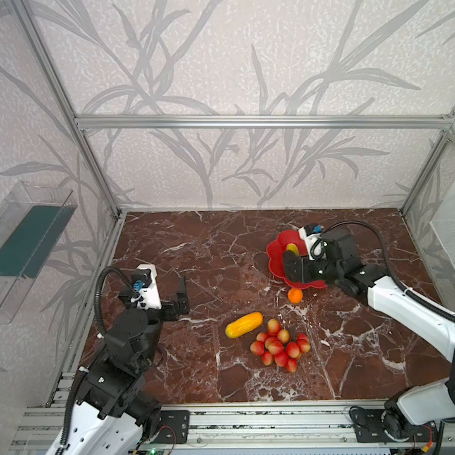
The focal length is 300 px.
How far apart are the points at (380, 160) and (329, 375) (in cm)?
76.5
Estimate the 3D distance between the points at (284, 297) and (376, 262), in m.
0.363
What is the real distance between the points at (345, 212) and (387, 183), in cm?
19.2
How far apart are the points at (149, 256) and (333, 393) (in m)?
0.733
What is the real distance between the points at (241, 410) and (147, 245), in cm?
64.6
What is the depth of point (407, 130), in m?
1.017
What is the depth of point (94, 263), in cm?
112.1
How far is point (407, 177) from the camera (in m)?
1.166
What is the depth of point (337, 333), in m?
0.913
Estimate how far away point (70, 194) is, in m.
0.764
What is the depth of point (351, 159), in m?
1.109
